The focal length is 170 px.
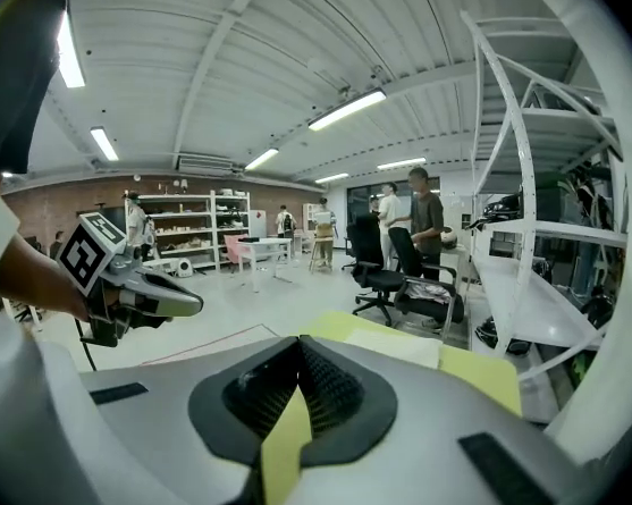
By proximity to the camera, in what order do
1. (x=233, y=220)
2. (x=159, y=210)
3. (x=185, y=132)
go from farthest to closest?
(x=233, y=220), (x=159, y=210), (x=185, y=132)

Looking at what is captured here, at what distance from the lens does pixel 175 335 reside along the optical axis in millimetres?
1286

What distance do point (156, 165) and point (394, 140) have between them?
18.430ft

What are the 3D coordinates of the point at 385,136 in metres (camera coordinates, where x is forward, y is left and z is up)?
(3.156, -1.504, 2.437)

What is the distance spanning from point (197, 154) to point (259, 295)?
343.7 cm

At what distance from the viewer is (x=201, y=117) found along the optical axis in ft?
6.487

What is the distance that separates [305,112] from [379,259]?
8.393 feet

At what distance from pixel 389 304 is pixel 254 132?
3621mm

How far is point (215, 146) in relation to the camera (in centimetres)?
299.7

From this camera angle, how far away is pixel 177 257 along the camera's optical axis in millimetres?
3390

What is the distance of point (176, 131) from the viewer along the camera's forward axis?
2.056m

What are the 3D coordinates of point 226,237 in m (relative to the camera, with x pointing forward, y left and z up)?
(3.789, 2.145, 0.359)

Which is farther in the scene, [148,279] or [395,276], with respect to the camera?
[395,276]

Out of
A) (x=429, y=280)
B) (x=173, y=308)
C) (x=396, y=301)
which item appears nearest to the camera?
(x=173, y=308)

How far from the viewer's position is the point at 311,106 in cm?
219.3

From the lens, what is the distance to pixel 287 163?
4712 millimetres

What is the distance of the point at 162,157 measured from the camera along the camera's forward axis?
2693 mm

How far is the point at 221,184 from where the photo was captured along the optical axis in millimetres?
4199

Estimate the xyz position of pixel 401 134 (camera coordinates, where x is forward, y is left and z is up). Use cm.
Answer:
(299.5, -179.5, 241.8)

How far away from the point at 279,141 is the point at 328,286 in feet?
10.144

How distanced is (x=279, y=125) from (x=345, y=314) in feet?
10.993

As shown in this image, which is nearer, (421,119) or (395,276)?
(395,276)

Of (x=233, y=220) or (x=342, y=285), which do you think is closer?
(x=342, y=285)
